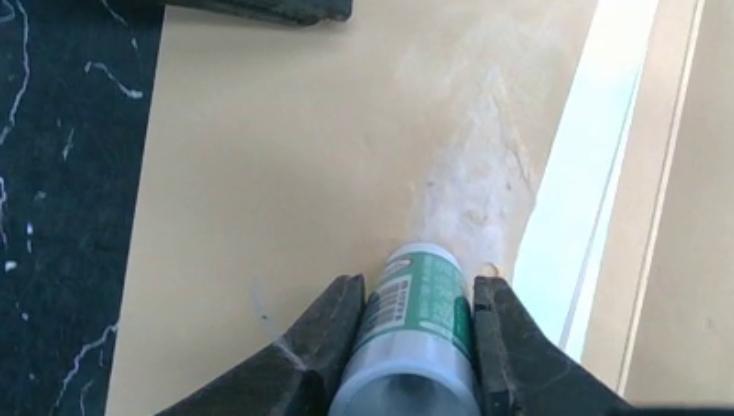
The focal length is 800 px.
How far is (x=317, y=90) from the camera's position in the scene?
0.552ft

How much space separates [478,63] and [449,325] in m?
0.07

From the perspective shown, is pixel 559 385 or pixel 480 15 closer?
pixel 559 385

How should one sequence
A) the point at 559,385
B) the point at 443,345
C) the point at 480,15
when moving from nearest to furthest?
1. the point at 559,385
2. the point at 443,345
3. the point at 480,15

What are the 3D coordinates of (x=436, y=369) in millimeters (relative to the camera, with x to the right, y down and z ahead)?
(9, 21, 103)

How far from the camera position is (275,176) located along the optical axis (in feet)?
0.56

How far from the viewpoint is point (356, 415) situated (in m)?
0.10

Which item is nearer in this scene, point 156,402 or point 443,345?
point 443,345

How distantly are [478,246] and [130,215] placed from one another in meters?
0.07

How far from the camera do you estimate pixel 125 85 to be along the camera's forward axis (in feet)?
0.57

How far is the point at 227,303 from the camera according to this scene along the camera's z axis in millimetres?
175

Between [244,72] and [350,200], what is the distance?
35 mm

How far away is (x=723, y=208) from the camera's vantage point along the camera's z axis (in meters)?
0.16

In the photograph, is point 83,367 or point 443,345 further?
point 83,367

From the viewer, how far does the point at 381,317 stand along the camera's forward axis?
0.12m

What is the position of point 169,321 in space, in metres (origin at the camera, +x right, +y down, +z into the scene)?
(-0.042, 0.024, 0.177)

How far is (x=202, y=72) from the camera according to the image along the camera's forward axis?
17.1 centimetres

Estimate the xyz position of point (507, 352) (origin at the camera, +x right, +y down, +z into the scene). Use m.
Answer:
(0.018, 0.019, 0.101)

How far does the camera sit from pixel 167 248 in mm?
176

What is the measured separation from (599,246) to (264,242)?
7.2 centimetres

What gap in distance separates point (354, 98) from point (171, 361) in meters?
0.07

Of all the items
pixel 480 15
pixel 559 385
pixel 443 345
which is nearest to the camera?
pixel 559 385

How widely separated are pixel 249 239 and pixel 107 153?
36 mm
